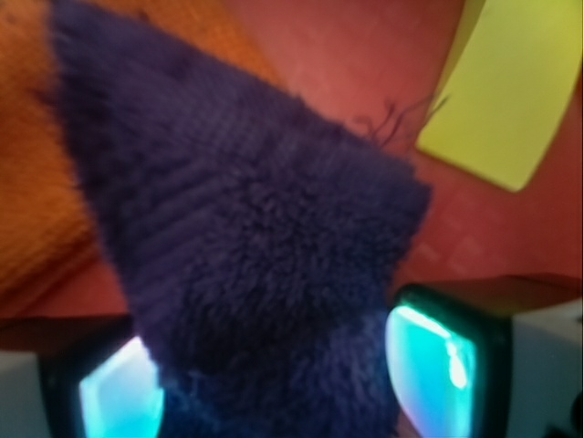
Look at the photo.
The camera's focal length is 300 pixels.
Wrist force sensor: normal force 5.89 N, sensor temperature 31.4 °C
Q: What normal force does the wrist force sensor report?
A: 5.89 N
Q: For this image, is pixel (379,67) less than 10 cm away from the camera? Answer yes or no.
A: Yes
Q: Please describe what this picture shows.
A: The picture shows a dark purple piece of fabric between two glowing blue-green gripper fingers, with an orange fabric at the left and a yellow object at the upper right on a reddish surface.
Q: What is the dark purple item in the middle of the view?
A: A piece of cloth
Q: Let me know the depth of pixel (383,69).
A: 7.7 cm
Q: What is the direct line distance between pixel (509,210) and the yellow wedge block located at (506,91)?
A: 3.1 cm
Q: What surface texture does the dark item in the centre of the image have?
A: Fuzzy, with ribbed lines
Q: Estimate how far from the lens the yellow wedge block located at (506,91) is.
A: 7.3 cm
